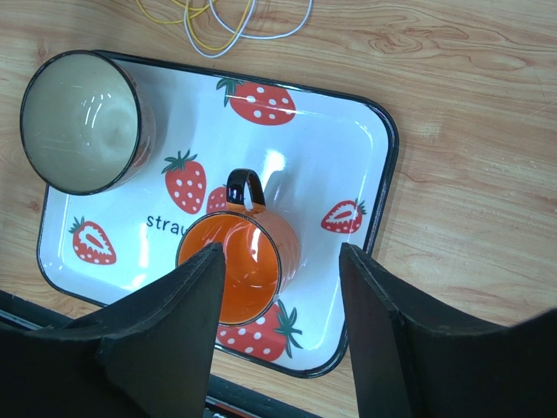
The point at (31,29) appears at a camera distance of 16.7 inches.
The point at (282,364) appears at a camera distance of 14.3 inches.
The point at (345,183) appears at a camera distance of 13.6 inches.
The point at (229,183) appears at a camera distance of 11.6 inches.
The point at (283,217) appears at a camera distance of 14.2 inches.
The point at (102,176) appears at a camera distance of 14.2 inches.
